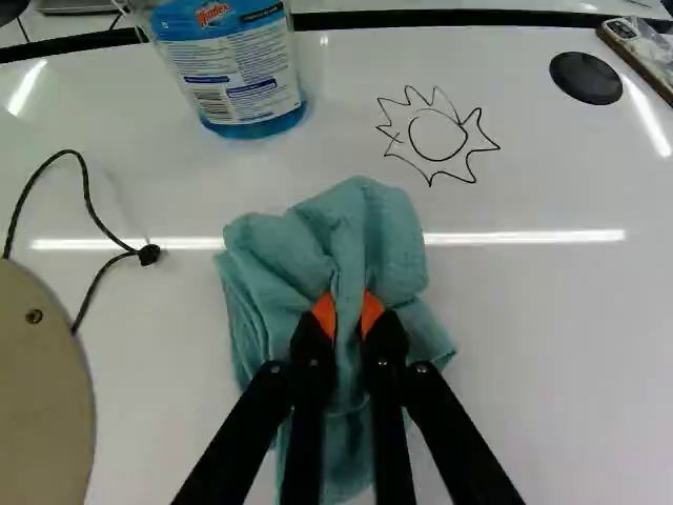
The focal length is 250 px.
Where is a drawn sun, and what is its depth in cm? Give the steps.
Position in the image: (437, 138)
Opposite edges: (381, 97), (470, 157)
Span in the image = √((470 − 381)² + (157 − 97)²) = 107 px
Real span ≈ 12.1 cm
Depth = focal length × real span / span in the image = 250 × 12.1 / 107 = 28.3 cm
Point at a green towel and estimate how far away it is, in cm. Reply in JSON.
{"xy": [364, 231], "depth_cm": 16.2}
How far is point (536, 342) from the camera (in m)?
0.203
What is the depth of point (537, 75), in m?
0.294
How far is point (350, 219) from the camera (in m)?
0.160
